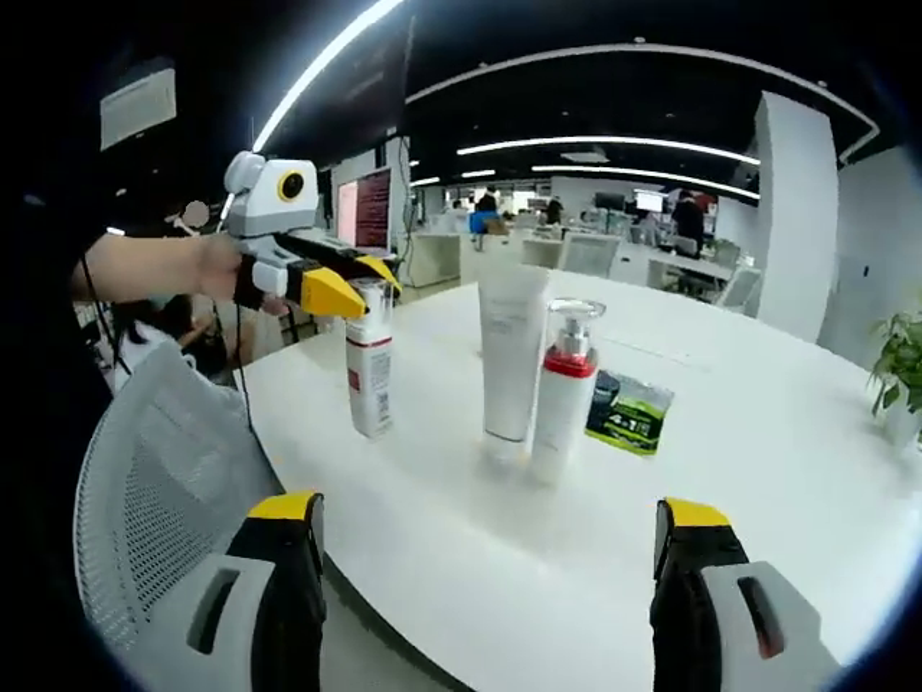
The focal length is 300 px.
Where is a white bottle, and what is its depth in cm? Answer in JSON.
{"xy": [571, 361], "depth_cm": 20.8}
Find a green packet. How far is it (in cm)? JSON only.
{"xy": [628, 410], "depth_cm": 35.3}
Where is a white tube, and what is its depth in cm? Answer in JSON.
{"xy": [513, 291], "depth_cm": 22.2}
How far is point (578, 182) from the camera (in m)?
5.055
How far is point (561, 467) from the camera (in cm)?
24.9
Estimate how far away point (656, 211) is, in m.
4.063
